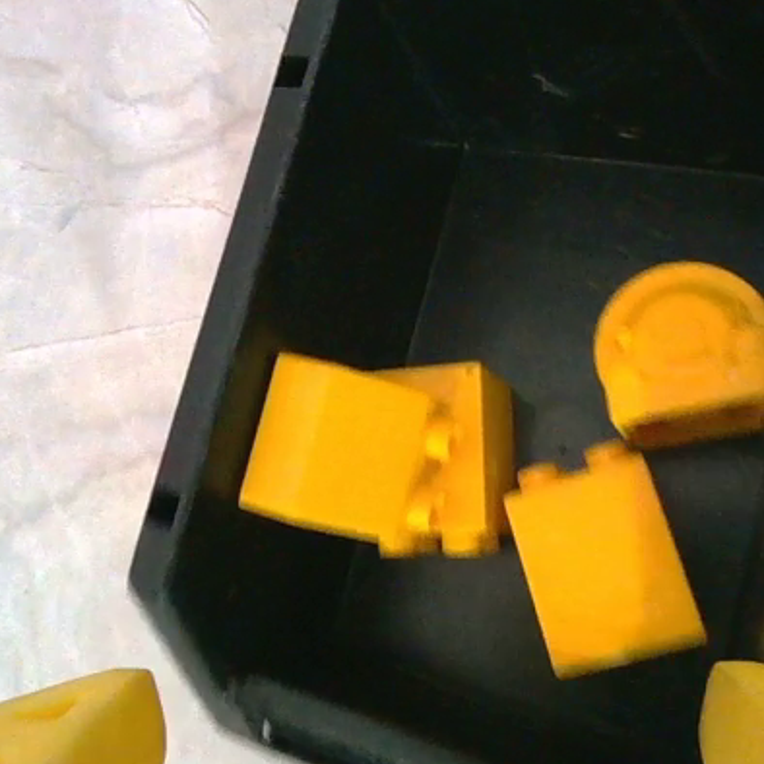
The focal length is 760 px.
Operator: If each half of the frame held a separate inventory, which half's inventory, right or left, would be missing the yellow brick at [609, 590]?
Robot: left
Operator: To move the yellow brick at [609, 590] off the picture by the shortest route, should it be slid left or right?
Robot: right
